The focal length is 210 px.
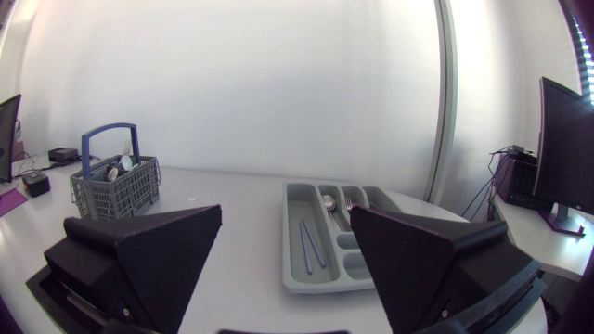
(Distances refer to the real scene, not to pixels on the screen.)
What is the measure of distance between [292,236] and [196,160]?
0.558 metres

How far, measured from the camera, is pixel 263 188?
66.8cm

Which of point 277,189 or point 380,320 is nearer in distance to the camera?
point 380,320

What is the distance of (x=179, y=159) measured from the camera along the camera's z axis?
791mm

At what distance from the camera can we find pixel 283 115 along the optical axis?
30.37 inches

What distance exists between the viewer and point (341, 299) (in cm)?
24.9

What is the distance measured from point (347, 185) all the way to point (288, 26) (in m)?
0.615

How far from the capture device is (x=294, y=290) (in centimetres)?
23.7

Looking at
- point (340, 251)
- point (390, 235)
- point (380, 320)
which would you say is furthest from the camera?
point (340, 251)

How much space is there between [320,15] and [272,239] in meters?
0.796

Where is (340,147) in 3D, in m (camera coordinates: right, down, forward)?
(0.200, -0.037, 0.803)

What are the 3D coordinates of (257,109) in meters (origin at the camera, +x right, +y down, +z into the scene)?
(-0.114, -0.176, 0.763)

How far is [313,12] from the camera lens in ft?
2.258

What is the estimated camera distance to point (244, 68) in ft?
2.395

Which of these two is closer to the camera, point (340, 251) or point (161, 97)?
point (340, 251)

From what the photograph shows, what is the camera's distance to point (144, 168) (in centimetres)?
42.1

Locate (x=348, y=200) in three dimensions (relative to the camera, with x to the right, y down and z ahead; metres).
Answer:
(0.165, 0.122, 0.557)

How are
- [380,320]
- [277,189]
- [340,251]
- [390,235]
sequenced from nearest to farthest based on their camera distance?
1. [390,235]
2. [380,320]
3. [340,251]
4. [277,189]

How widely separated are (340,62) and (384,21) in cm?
30.4

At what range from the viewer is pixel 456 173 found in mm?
834

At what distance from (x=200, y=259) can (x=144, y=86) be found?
93.6 centimetres

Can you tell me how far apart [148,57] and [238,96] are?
1.560ft
